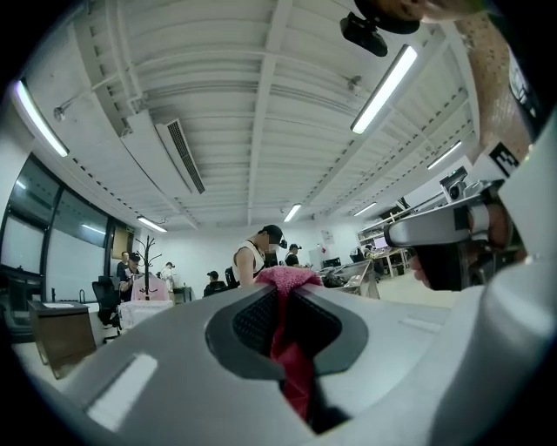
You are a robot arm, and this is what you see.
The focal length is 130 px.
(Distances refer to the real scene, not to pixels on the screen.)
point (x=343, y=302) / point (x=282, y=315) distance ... 0.055 metres
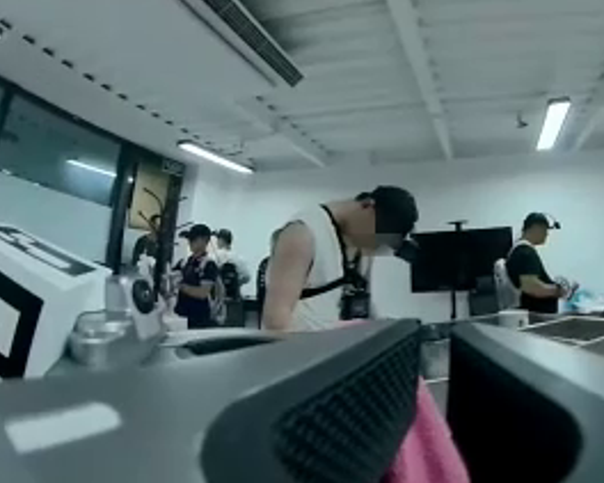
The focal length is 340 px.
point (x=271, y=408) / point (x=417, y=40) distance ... 2.999 metres
